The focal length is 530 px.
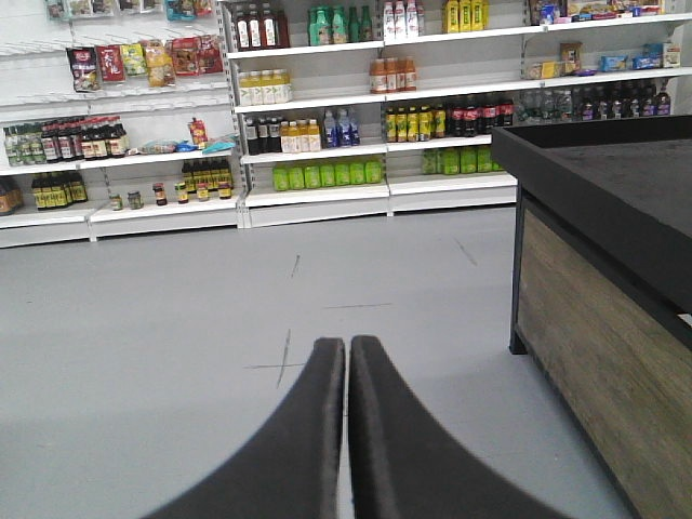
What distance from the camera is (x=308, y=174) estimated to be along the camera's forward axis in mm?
3301

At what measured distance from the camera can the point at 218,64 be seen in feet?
10.632

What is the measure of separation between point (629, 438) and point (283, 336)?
1210 millimetres

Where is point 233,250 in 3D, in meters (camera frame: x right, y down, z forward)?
(-0.589, 0.042, 2.871)

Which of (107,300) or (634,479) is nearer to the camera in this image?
(634,479)

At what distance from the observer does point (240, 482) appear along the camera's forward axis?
0.215 feet

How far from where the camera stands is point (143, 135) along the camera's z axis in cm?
339.7

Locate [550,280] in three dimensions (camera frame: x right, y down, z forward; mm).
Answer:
(539, 99, 1392)

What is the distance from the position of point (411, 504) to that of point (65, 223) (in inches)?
138.52

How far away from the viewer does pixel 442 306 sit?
6.877 feet

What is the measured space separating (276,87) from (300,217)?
76.3 centimetres

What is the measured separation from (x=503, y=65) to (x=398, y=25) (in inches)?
29.49

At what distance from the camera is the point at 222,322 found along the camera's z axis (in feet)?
6.933

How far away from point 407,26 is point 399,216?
106.8 cm

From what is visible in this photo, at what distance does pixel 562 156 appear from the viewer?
1.474m

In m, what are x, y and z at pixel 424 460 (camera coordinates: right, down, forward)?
(0.011, 0.029, 0.072)

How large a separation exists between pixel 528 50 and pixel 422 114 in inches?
30.61

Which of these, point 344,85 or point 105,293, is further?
point 344,85

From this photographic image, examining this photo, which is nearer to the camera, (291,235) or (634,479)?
(634,479)

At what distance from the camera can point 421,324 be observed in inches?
77.79

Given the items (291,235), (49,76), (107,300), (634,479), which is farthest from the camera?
(49,76)

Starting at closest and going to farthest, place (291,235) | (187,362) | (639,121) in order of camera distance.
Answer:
(639,121) → (187,362) → (291,235)

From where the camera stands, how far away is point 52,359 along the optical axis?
195.7cm
